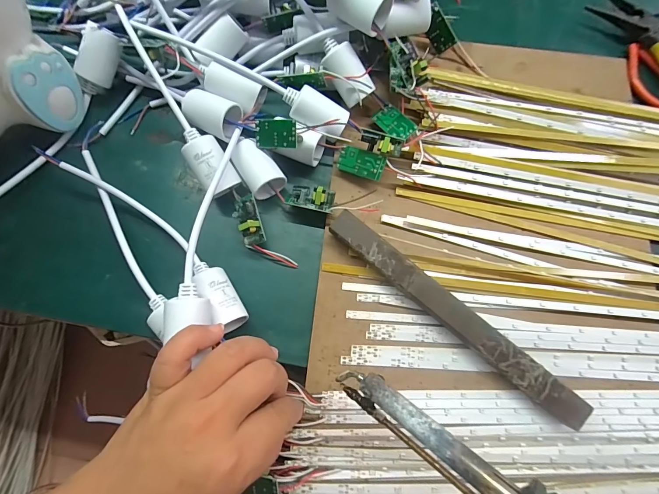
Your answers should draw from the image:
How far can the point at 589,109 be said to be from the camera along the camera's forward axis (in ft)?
0.903

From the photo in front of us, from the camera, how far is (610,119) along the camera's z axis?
0.275 meters

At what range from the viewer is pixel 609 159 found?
27.1 centimetres

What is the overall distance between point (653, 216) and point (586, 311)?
0.332 ft

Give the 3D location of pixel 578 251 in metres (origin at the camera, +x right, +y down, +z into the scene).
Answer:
(0.200, 0.003, 0.268)

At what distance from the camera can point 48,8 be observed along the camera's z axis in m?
0.318

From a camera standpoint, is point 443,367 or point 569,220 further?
point 569,220

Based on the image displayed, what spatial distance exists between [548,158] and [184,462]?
1.061 ft

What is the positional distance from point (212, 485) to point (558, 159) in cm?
32.4

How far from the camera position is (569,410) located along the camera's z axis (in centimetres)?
22.6

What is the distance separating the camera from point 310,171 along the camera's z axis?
0.287 m

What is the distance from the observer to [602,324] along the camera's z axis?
25.7 centimetres

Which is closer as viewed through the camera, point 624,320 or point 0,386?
point 624,320

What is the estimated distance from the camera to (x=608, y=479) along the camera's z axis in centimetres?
22.7

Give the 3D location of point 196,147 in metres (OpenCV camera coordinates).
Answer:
(-0.099, -0.074, 0.249)

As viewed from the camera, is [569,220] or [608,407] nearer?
[608,407]

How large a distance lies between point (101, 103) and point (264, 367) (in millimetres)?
285

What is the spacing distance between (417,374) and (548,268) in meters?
0.134

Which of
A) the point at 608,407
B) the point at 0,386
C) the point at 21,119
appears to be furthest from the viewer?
the point at 0,386

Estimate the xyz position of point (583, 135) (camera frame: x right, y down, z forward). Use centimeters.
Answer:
(20.6, -9.0, 27.1)

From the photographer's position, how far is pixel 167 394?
17.9 cm

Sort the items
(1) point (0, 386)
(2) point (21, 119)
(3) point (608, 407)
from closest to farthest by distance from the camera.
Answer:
(3) point (608, 407) → (2) point (21, 119) → (1) point (0, 386)

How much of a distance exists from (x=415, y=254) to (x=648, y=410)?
196 mm
